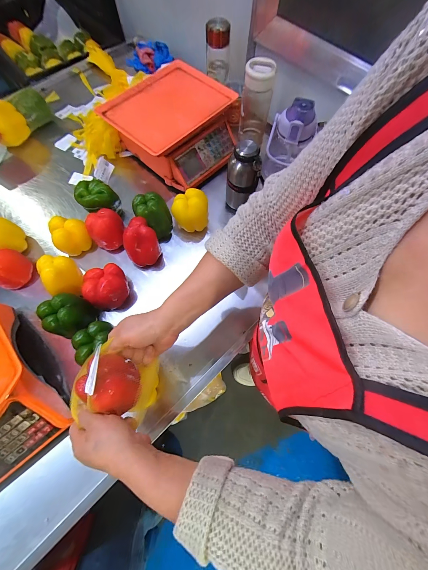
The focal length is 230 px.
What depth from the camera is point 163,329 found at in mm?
348

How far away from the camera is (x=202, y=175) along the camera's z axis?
0.64 metres

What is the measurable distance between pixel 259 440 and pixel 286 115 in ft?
4.43

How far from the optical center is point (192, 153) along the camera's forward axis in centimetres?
61.4

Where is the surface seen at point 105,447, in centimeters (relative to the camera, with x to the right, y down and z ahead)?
(-13.1, 19.6, 27.8)

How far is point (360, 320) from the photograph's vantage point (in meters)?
0.17

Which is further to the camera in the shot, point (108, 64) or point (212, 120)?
point (108, 64)

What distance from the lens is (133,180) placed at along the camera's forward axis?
2.323 ft

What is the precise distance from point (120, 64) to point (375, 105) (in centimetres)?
121.6

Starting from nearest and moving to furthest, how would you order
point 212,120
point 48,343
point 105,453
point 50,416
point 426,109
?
point 426,109
point 105,453
point 50,416
point 48,343
point 212,120

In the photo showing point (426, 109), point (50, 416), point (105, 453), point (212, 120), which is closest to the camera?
point (426, 109)

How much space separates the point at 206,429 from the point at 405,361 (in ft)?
3.78

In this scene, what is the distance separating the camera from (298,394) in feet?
0.71

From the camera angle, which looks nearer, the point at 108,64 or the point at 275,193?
the point at 275,193

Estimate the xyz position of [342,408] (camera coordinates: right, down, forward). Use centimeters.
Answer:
(9.5, 9.1, 17.0)

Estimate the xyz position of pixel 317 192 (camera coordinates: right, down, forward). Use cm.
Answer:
(10.7, -9.6, 23.9)

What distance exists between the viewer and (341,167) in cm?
20.3

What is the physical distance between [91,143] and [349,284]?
31.58 inches

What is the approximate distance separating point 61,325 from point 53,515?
31.7 centimetres

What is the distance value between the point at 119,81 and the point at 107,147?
31.9 centimetres

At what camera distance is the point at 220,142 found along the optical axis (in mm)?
656

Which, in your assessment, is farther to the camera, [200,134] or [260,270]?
[200,134]

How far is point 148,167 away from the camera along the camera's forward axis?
687 millimetres
